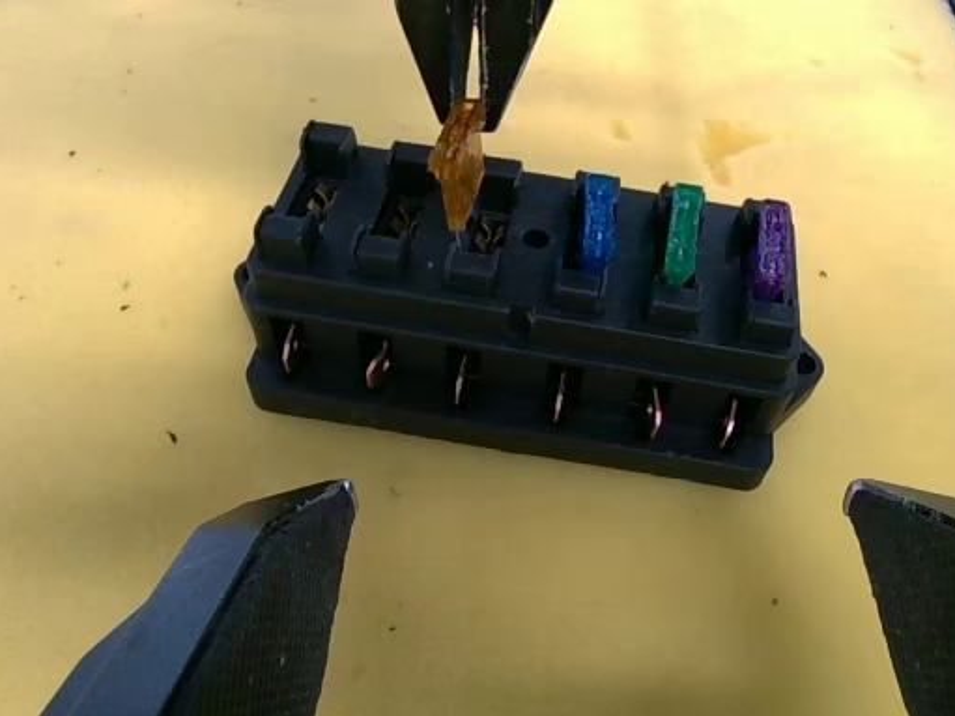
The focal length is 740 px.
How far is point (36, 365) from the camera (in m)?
0.138
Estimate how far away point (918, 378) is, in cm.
15.5
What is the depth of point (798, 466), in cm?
14.1
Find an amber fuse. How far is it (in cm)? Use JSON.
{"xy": [460, 169], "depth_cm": 12.0}
